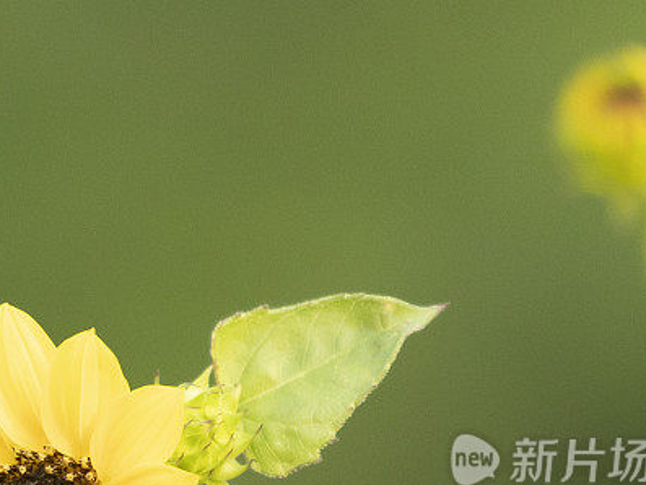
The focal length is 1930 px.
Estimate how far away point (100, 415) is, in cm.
19.5
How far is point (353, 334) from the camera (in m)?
0.193
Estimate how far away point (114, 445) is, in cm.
19.5
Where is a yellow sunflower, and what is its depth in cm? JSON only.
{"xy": [30, 467], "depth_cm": 20.5}
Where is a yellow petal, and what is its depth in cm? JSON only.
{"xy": [17, 375], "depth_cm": 19.9}
